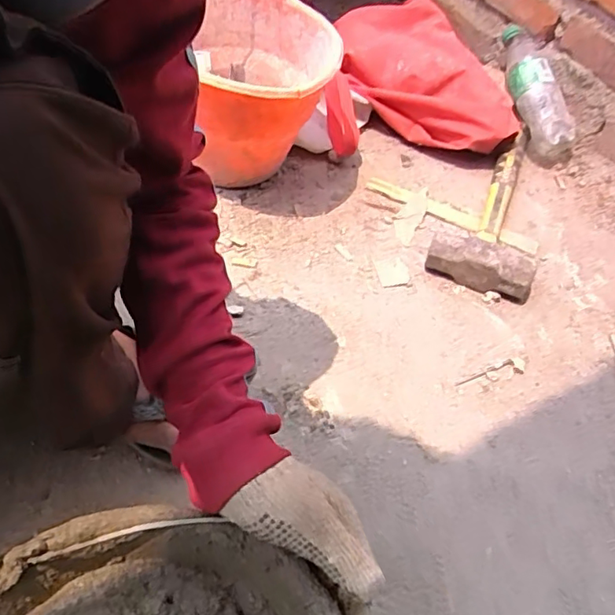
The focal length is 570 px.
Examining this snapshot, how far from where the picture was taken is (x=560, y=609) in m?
0.479

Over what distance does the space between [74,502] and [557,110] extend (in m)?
0.768

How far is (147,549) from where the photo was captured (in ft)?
1.158

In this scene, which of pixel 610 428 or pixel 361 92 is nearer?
pixel 610 428

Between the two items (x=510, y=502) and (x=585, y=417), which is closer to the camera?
(x=510, y=502)

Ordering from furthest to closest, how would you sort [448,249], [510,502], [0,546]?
[448,249] → [510,502] → [0,546]

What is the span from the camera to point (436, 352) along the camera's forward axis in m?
0.627

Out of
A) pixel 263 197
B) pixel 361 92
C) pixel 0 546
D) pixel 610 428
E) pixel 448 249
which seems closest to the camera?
pixel 0 546

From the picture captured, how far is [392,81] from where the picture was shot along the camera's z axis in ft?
2.643

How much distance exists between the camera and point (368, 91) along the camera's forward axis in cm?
84.6

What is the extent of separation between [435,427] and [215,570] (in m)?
0.288

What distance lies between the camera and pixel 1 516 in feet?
1.589

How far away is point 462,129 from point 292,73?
248 mm

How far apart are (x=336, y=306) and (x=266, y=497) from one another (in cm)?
36.4

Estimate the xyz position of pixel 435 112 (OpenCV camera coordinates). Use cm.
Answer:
(18.5, -28.2, 81.9)

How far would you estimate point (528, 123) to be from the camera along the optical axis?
32.34 inches

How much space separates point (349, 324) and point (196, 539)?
0.342 m

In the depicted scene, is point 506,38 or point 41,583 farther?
point 506,38

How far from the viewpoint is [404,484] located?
0.532 metres

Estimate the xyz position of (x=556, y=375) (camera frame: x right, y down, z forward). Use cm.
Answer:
(27.4, 7.5, 62.3)

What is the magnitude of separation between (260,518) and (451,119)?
26.15 inches

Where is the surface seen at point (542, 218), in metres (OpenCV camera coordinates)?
(0.317, -0.121, 0.766)

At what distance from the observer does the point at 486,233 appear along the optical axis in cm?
70.8
